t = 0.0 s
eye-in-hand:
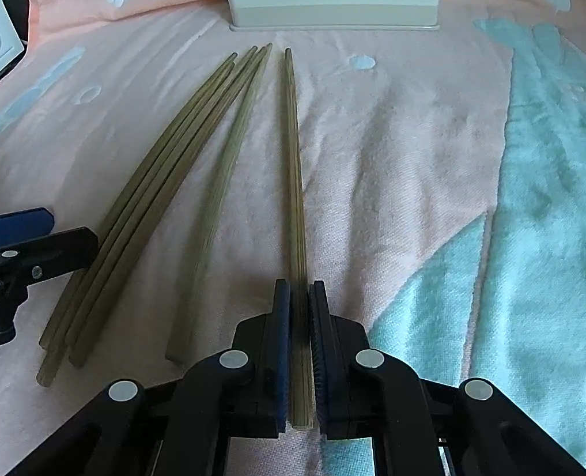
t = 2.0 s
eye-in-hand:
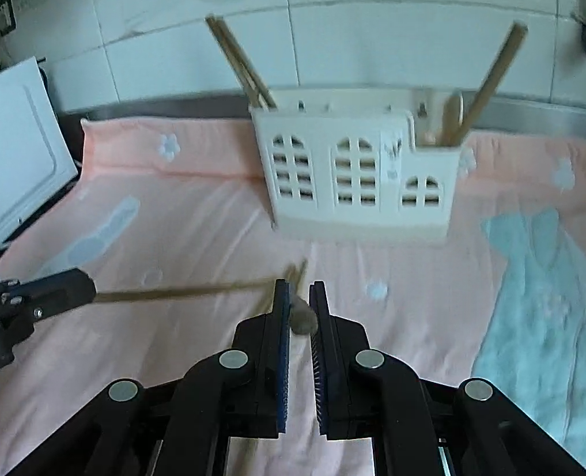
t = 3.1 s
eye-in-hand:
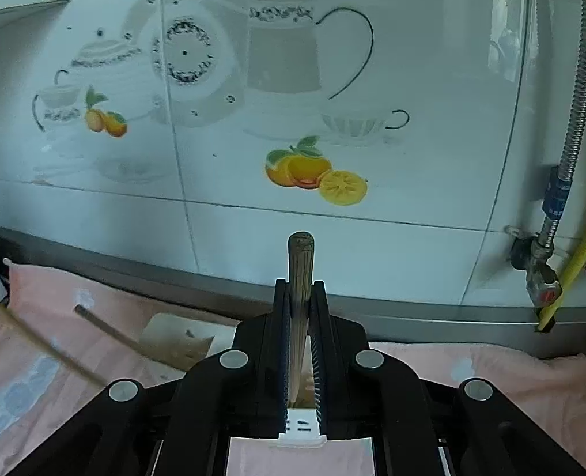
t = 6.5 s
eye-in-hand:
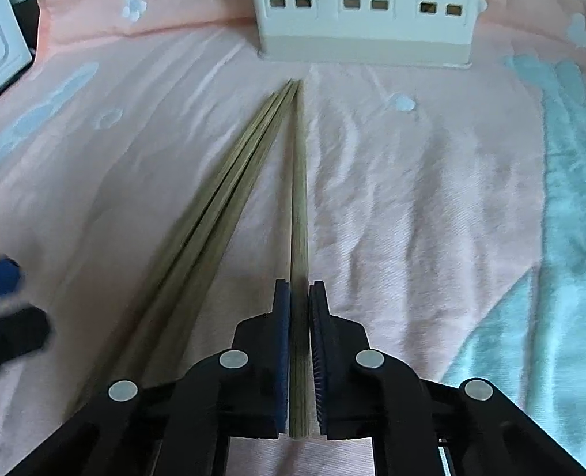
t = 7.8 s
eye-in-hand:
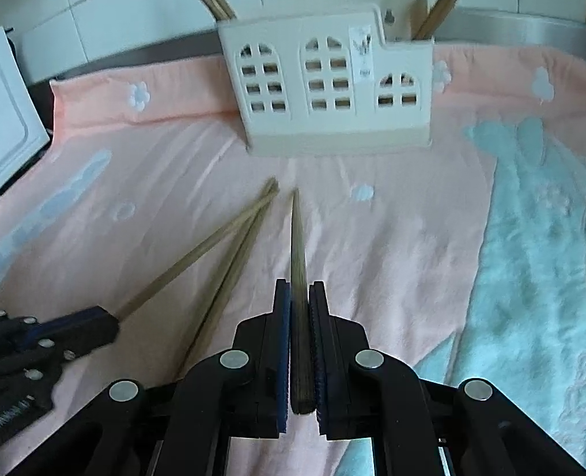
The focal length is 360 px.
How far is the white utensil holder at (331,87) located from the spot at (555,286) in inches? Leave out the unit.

9.6

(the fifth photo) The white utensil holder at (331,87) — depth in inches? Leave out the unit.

11.6

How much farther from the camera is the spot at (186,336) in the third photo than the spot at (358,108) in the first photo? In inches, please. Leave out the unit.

6.7

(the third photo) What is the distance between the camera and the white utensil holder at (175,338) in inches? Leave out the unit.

14.0

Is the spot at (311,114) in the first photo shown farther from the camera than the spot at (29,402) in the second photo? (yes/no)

No.

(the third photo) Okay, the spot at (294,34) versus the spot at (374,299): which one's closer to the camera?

spot at (294,34)

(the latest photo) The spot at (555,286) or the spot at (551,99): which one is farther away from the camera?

spot at (551,99)

